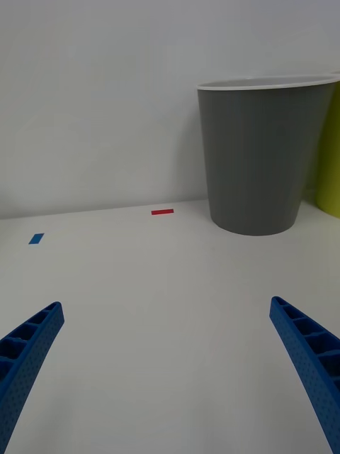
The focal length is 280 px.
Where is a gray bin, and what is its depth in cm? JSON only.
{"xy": [254, 155], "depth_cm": 39.3}
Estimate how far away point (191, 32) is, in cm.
46.8
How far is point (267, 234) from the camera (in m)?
0.467
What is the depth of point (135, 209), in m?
0.600
